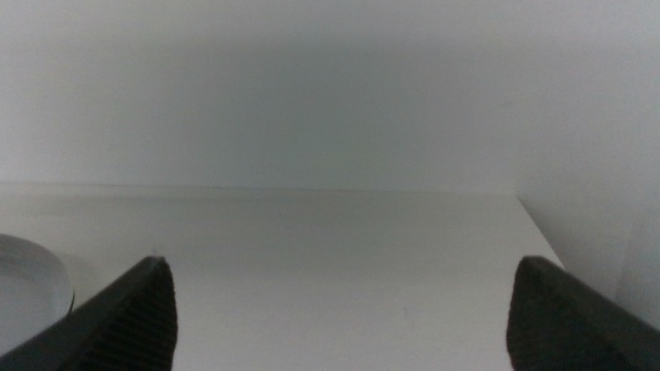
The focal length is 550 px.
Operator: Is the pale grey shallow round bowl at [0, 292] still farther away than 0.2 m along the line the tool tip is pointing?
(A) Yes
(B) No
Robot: (A) Yes
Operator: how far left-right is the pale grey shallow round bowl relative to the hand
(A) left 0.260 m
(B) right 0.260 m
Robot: (A) left 0.260 m
